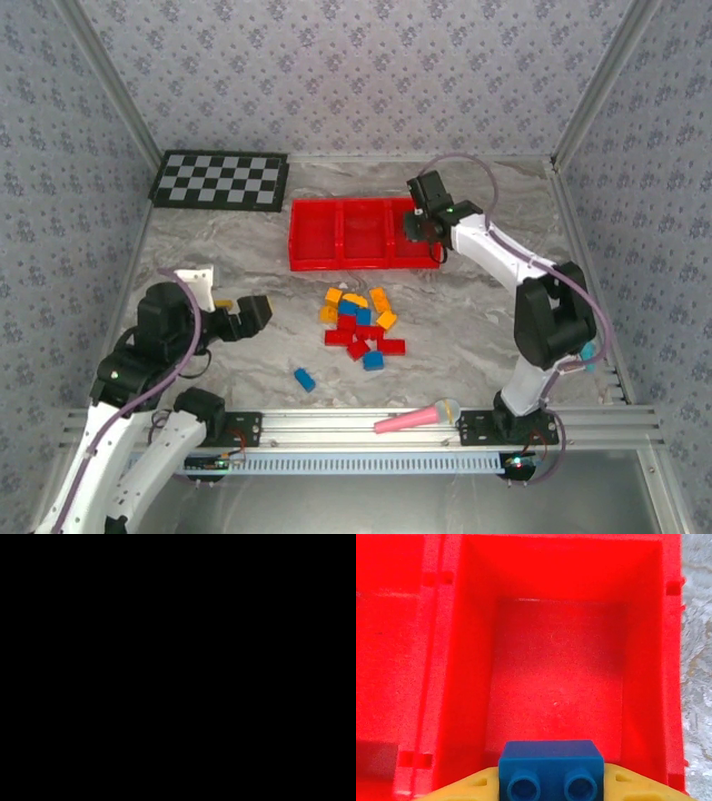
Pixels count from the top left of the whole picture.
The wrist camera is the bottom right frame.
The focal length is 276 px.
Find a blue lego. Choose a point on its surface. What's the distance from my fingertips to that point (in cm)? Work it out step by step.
Where the fingertips would meet: pixel (549, 781), depth: about 9.3 cm
Blue lego: pixel (551, 786), depth: about 7.6 cm
Forward = object depth - fingertip depth = 7.6 - 9.3 = -1.7 cm
Right of the fingertips: about 0.0 cm
Down from the fingertips: about -0.5 cm
Total distance = sqrt(forward^2 + right^2 + down^2) = sqrt((-1.7)^2 + 0.0^2 + (-0.5)^2) = 1.8 cm
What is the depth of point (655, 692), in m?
0.133
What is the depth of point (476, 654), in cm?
17.2
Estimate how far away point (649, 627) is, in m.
0.147
